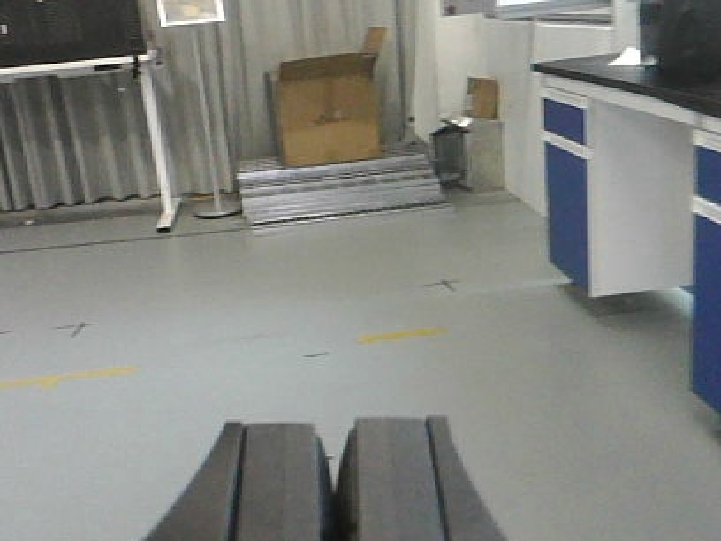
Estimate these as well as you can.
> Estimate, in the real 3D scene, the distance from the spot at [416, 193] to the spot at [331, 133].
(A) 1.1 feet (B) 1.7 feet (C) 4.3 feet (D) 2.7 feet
B
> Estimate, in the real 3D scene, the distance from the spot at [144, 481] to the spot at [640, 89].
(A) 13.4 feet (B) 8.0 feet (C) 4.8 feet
C
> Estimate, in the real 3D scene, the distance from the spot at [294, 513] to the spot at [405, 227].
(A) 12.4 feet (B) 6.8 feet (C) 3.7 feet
A
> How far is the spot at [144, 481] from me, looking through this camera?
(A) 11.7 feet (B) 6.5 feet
B
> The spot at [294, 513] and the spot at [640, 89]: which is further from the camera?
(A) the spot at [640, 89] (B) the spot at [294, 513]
A
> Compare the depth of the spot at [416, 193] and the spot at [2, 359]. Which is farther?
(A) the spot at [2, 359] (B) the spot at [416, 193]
B
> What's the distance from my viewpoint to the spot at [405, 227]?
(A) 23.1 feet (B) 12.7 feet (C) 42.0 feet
B
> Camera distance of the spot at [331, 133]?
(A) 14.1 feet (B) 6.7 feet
A
